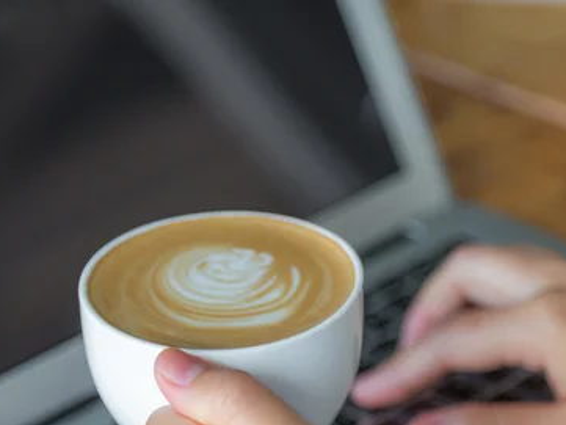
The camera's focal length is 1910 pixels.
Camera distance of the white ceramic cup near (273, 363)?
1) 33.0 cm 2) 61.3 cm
2
